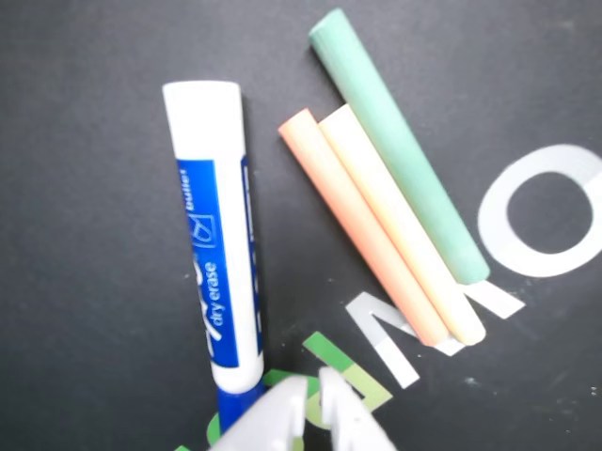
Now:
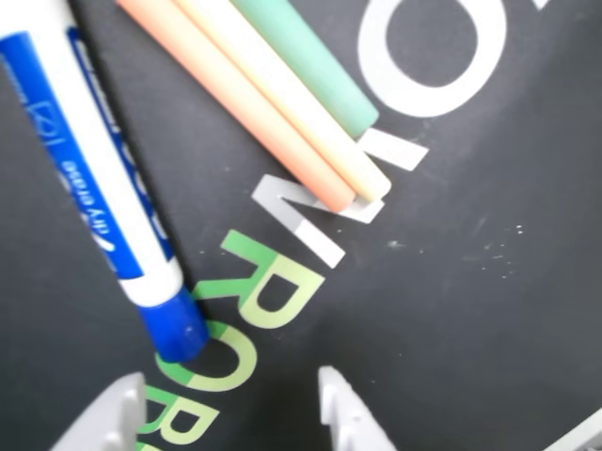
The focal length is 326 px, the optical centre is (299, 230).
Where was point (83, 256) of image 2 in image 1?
[178, 324]
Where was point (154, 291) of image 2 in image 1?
[240, 381]
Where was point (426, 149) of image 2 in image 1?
[523, 304]
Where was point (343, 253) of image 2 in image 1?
[418, 377]
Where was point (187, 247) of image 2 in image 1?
[272, 338]
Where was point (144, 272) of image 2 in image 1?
[239, 363]
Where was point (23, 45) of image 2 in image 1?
[205, 170]
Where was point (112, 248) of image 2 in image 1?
[219, 338]
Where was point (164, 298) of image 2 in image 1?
[245, 388]
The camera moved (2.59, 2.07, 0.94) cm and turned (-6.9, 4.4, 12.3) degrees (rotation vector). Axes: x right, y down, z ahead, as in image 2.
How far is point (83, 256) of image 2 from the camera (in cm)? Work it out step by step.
Same point in image 1: (178, 324)
Lens distortion: small
Without the rotation = (178, 324) rotated by (6.9, -4.4, -12.3) degrees = (172, 311)
Parallax in x = 172 − 83 = 89 px
Pixels from centre = 172 − 299 = -127 px
Depth = (focal length × move right − pixels from centre × move ahead) / parallax = (326 × 2.59 − (-127) × 0.94) / 89 = (844.34 − (-119.38)) / 89 = 963.72 / 89 = 10.8 cm
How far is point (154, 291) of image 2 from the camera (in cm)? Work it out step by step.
Same point in image 1: (240, 381)
Lens distortion: small
Without the rotation = (240, 381) rotated by (6.9, -4.4, -12.3) degrees = (246, 349)
Parallax in x = 246 − 154 = 92 px
Pixels from centre = 246 − 299 = -53 px
Depth = (focal length × move right − pixels from centre × move ahead) / parallax = (326 × 2.59 − (-53) × 0.94) / 92 = (844.34 − (-49.82)) / 92 = 894.16 / 92 = 9.7 cm
